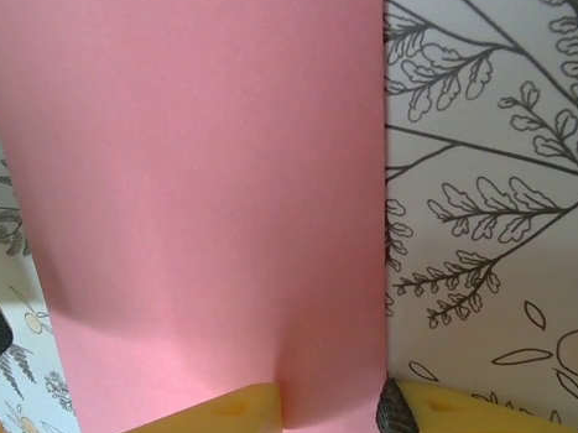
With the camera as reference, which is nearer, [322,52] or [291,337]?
[322,52]

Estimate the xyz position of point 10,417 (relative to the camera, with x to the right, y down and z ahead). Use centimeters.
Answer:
(-11.6, 8.4, 21.1)

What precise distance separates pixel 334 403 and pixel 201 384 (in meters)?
0.04

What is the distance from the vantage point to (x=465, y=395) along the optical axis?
0.262 feet

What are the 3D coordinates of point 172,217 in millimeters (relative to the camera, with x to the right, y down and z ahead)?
(-23, 0, 100)

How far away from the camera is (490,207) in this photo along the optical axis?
6.7 centimetres

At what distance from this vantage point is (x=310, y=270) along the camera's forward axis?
87 millimetres

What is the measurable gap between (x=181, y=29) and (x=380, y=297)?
5.7cm

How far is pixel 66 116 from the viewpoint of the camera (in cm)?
10.8

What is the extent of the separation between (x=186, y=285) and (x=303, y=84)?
0.170 ft

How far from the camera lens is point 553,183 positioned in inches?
2.41

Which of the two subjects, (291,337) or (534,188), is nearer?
(534,188)

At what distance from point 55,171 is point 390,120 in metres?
0.09

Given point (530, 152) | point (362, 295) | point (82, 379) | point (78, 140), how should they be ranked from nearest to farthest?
1. point (530, 152)
2. point (362, 295)
3. point (78, 140)
4. point (82, 379)

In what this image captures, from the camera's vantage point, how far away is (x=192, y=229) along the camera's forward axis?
9.8cm

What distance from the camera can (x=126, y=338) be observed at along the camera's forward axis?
0.419ft

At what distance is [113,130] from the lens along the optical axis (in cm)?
10.1

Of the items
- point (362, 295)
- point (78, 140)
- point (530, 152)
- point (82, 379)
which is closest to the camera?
point (530, 152)

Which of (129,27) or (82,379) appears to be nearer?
(129,27)

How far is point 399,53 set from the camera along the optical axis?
6.7 centimetres

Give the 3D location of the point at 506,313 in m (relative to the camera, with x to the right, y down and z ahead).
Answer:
(0.034, 0.015, 0.072)

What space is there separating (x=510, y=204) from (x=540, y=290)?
0.045ft

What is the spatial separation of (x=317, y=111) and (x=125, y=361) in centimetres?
9.3
